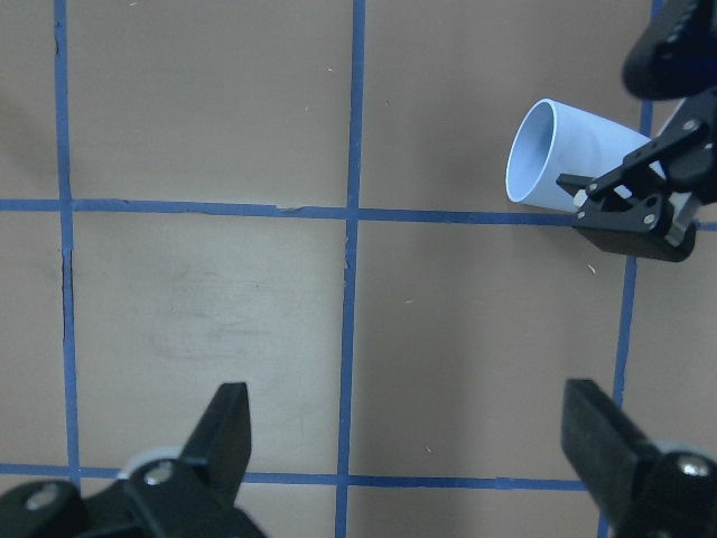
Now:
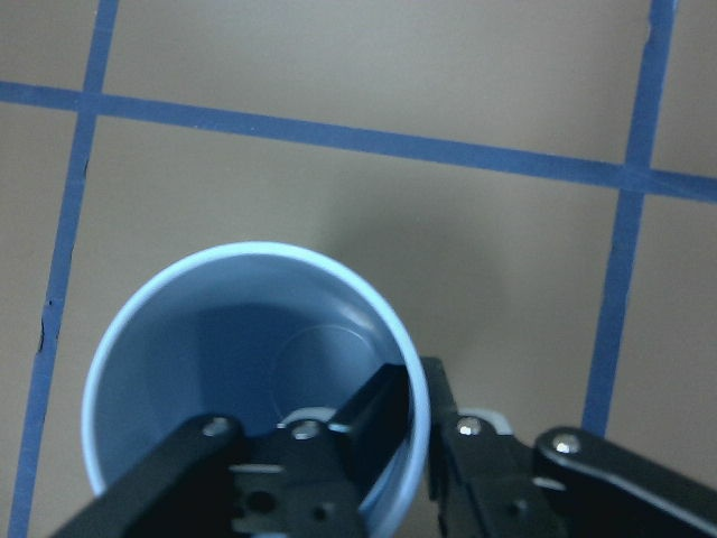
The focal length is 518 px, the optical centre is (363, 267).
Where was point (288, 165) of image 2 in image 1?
out of view
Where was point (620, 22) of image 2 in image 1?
out of view
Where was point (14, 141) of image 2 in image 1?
out of view
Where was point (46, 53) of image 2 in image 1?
out of view
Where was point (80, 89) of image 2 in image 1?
out of view
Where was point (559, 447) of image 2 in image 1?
on the gripper
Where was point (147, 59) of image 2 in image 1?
out of view
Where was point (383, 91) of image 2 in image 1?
out of view
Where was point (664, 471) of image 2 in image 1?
on the gripper
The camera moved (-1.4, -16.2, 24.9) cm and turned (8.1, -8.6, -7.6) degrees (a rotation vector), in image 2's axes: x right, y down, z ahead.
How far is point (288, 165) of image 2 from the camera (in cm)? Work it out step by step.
Match in image 1: out of view, so can't triangulate
Depth: about 22.4 cm
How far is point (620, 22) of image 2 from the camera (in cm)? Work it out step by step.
Match in image 1: out of view, so can't triangulate
Depth: about 21.2 cm
